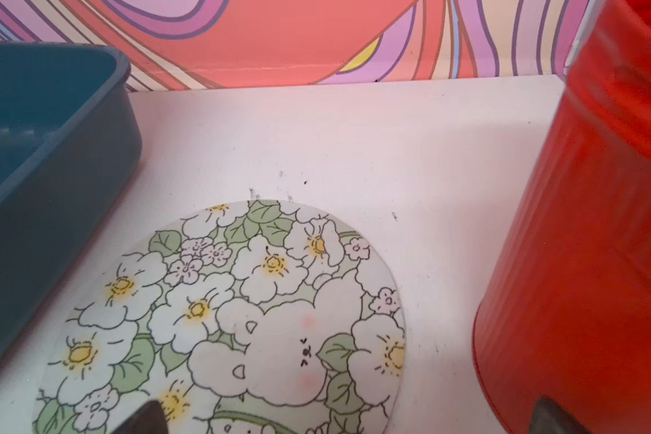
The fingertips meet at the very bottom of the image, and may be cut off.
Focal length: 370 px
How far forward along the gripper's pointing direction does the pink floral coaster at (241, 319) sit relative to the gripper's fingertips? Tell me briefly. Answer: Looks like 90 millimetres.
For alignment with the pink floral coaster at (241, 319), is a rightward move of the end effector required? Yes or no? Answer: No.
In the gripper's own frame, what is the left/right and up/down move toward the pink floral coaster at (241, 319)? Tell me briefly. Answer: It's 61 millimetres left and 52 millimetres down.
